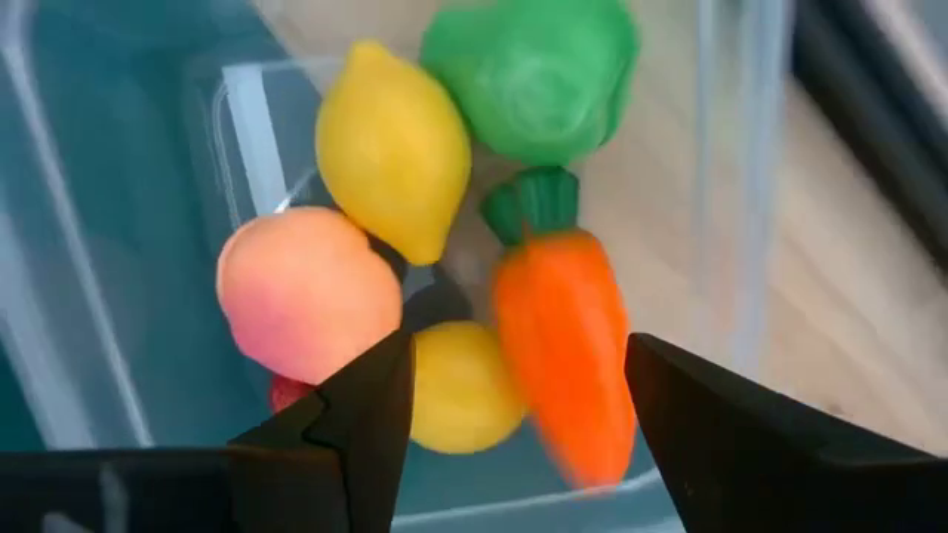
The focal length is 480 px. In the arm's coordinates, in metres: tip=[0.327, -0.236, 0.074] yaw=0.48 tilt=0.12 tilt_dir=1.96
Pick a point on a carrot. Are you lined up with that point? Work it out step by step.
Carrot: at (557, 298)
Where the gripper would land: (506, 308)
Offset right in the image ~ 0.014 m
Offset up in the image ~ 0.004 m
Image right, in the arm's axes = (cos(yaw), sin(yaw)) = (cos(0.48), sin(0.48)) = (0.887, 0.462)
Image up, in the arm's axes = (-sin(yaw), cos(yaw)) = (-0.462, 0.887)
Move = offset right * image right + offset up * image up = 0.014 * (0.887, 0.462) + 0.004 * (-0.462, 0.887) = (0.011, 0.010) m
Goal = tip + move = (0.327, -0.236) + (0.011, 0.010) = (0.338, -0.226) m
Distance to move = sqrt(0.011**2 + 0.010**2) = 0.015 m
Lined up (within 0.02 m)? 0.015 < 0.02, so yes
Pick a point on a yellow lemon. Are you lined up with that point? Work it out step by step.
Yellow lemon: at (393, 145)
Where the gripper would land: (506, 308)
Offset right in the image ~ -0.031 m
Offset up in the image ~ 0.045 m
Image right, in the arm's axes = (cos(yaw), sin(yaw)) = (cos(0.48), sin(0.48)) = (0.887, 0.462)
Image up, in the arm's axes = (-sin(yaw), cos(yaw)) = (-0.462, 0.887)
Move = offset right * image right + offset up * image up = -0.031 * (0.887, 0.462) + 0.045 * (-0.462, 0.887) = (-0.048, 0.026) m
Goal = tip + move = (0.327, -0.236) + (-0.048, 0.026) = (0.279, -0.210) m
Distance to move = sqrt((-0.048)**2 + 0.026**2) = 0.055 m
Lined up (within 0.02 m)? 0.055 >= 0.02, so no
